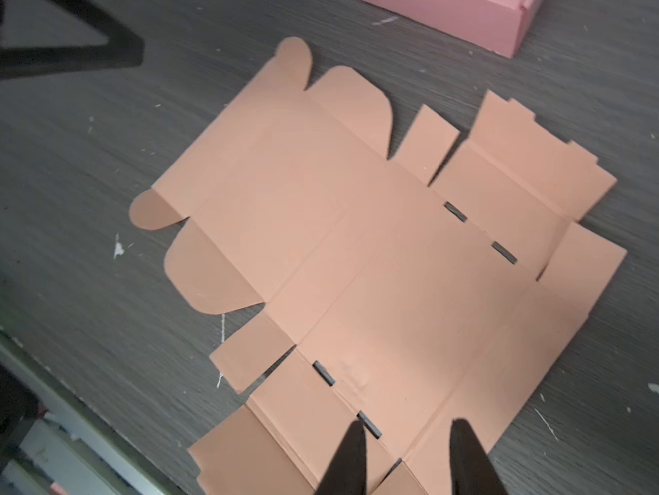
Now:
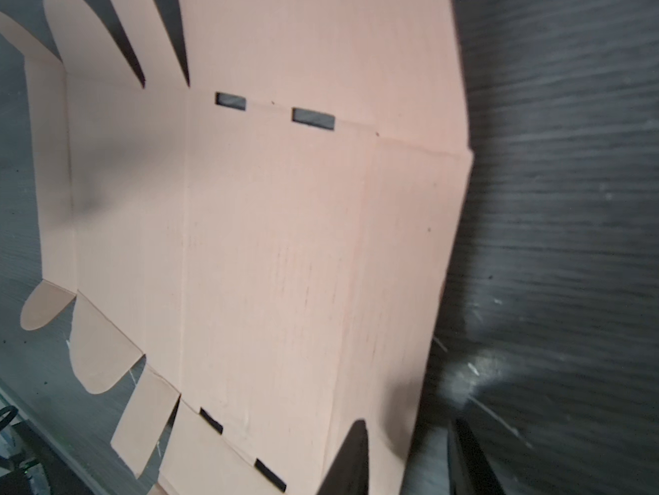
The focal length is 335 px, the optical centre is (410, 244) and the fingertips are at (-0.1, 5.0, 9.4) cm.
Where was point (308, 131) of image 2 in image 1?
[498, 256]
